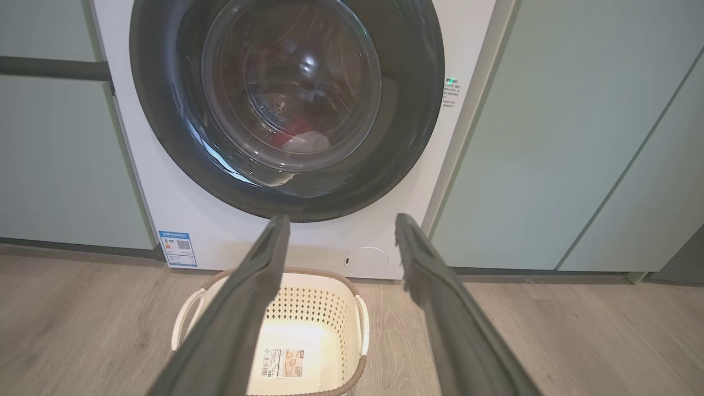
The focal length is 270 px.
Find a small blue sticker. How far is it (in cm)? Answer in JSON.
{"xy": [177, 245], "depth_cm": 62.0}
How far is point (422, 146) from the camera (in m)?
0.47
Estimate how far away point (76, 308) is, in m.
0.57
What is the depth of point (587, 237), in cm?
69.3
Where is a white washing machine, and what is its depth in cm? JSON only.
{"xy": [289, 97], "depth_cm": 47.4}
